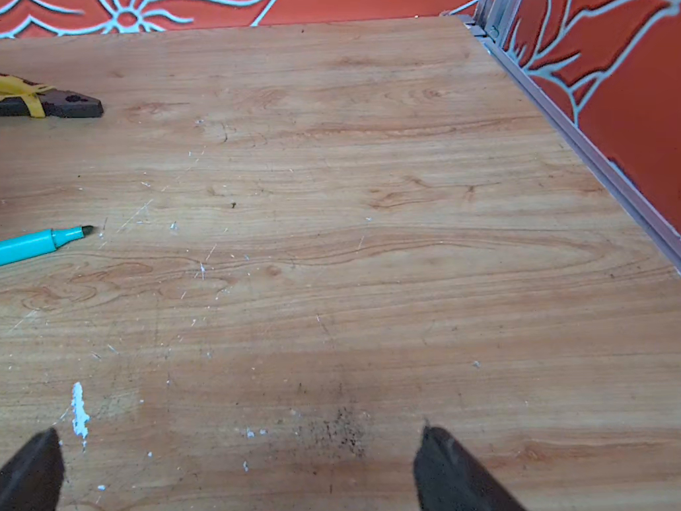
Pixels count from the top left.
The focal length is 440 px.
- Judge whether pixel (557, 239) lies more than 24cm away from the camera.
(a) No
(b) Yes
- (b) Yes
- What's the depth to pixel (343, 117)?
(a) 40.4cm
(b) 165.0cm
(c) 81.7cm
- (a) 40.4cm
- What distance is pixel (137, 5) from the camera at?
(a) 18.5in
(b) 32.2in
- (a) 18.5in
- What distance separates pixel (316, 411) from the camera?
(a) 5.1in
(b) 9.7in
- (b) 9.7in
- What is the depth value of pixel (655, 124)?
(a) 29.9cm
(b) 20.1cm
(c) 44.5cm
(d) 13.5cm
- (c) 44.5cm
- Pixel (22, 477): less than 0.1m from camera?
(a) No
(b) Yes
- (b) Yes
